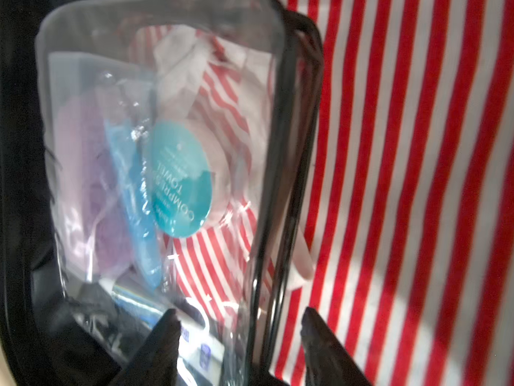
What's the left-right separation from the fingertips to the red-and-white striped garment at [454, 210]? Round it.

Right: 8 cm

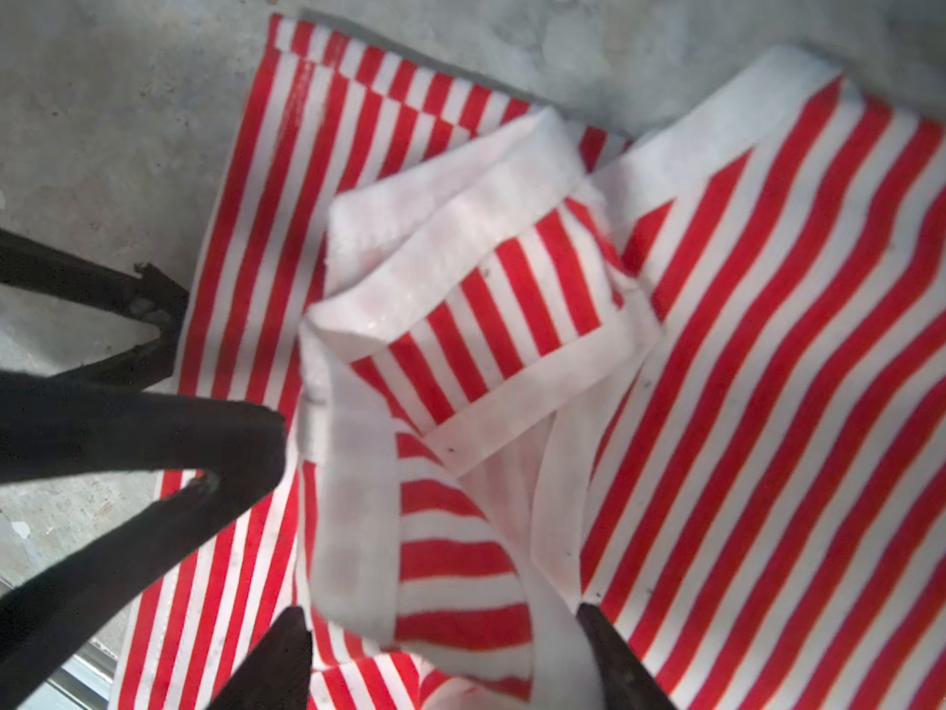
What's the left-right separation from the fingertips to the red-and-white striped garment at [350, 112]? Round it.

Left: 2 cm

